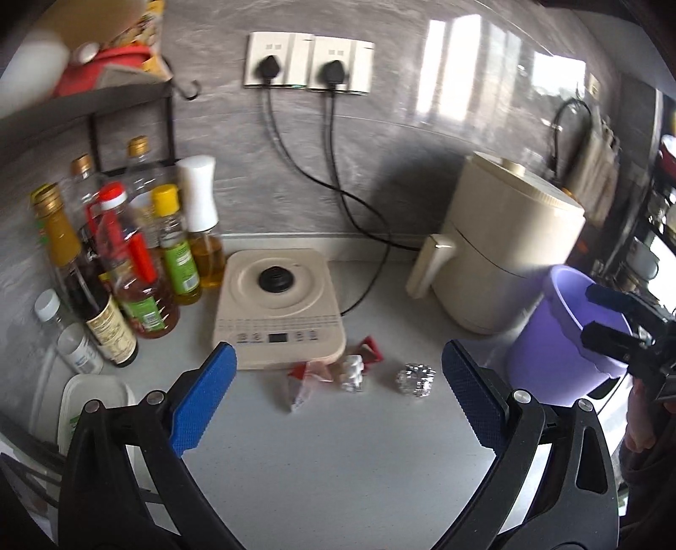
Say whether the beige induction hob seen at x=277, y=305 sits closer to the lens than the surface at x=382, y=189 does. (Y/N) Y
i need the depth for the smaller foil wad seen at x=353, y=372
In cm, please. 28.8
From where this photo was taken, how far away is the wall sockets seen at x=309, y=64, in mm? 274
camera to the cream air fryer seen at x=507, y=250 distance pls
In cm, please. 28.8
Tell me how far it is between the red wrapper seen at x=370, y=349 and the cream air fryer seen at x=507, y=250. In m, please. 0.225
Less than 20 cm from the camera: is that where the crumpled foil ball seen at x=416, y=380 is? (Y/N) N
